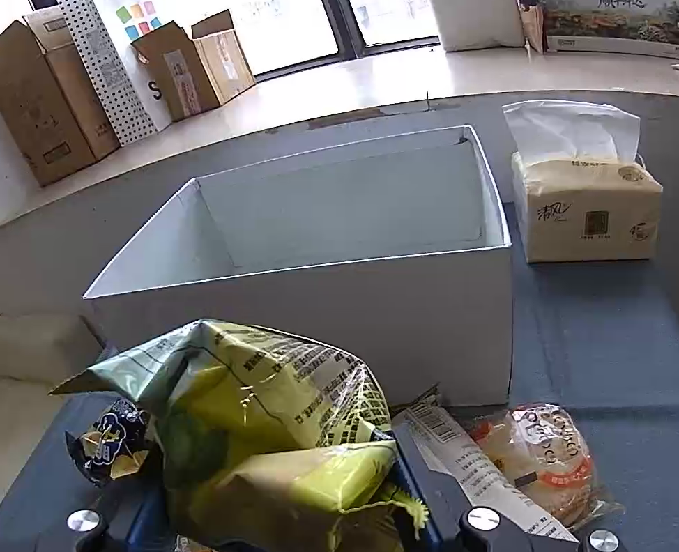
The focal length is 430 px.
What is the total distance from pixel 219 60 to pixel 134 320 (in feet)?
2.444

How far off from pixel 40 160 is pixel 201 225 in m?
0.692

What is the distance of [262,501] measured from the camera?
7.3 cm

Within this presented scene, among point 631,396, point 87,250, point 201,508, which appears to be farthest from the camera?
point 87,250

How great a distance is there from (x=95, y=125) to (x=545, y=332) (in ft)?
2.934

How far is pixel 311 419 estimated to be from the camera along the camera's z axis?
0.282 ft

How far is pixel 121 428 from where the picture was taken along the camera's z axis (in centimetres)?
25.7

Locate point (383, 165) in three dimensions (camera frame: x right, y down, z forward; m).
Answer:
(0.042, -0.103, 0.389)

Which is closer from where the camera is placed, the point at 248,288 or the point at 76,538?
the point at 76,538

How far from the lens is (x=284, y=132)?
491 millimetres

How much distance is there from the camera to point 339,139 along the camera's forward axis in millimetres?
481

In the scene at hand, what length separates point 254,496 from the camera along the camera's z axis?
74 mm

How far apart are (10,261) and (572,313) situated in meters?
1.039

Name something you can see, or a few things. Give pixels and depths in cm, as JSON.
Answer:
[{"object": "yellow-green chip bag", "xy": [267, 438], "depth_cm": 8.3}, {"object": "tissue pack", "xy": [588, 208], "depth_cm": 32.1}, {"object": "white box", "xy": [323, 291], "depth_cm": 23.0}]

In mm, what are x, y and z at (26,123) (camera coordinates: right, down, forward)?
(-689, -378, 744)

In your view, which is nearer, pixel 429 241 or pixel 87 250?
pixel 429 241

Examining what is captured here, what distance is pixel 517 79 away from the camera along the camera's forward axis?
0.453 m

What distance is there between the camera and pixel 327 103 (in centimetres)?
53.4
